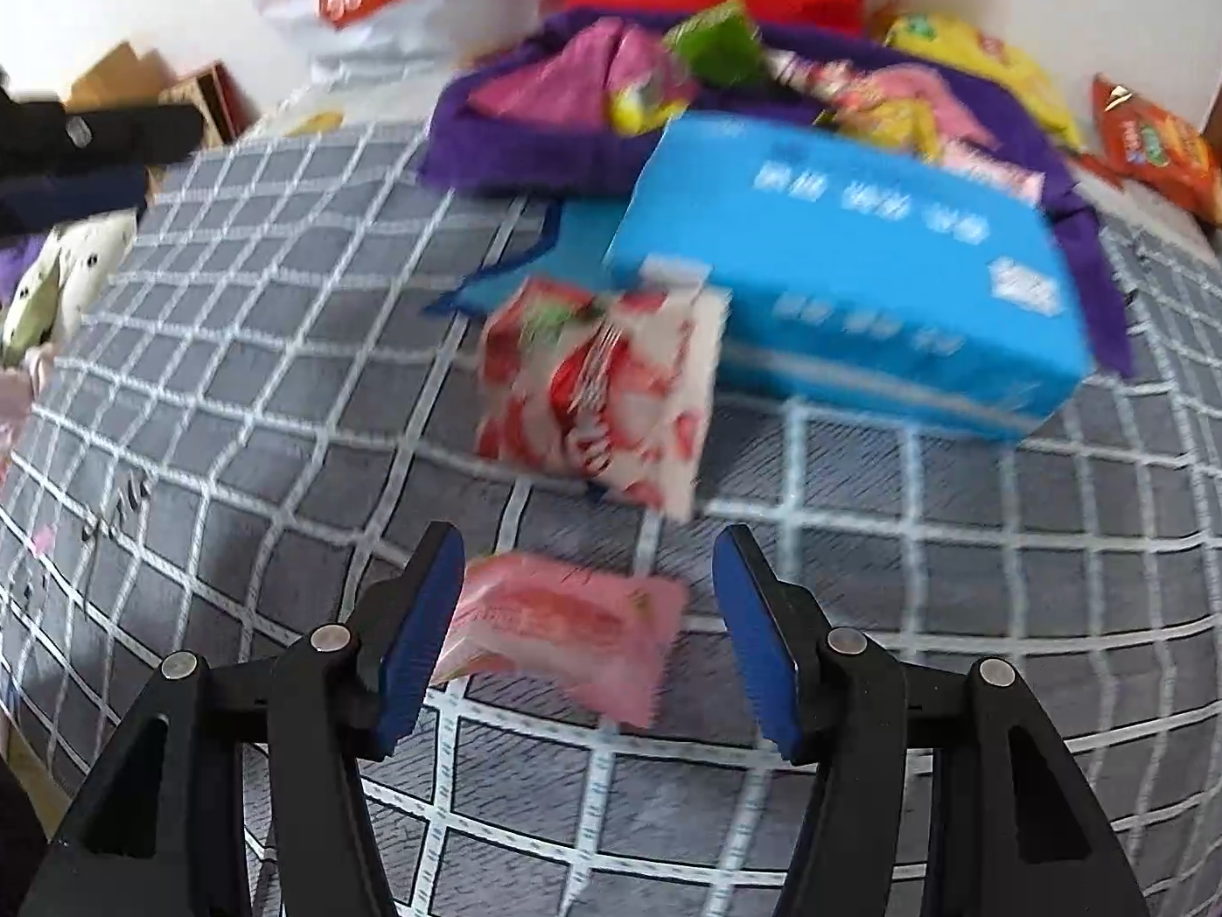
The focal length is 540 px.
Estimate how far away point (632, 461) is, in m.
0.155
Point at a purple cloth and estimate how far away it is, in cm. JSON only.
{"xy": [473, 154], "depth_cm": 23.2}
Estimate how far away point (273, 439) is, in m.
0.188
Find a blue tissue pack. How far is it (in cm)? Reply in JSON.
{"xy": [891, 284], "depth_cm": 12.9}
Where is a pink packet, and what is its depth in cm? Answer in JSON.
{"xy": [580, 628], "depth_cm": 11.5}
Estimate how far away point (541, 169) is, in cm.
22.8
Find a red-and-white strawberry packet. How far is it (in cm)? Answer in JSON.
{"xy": [595, 388], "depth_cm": 15.1}
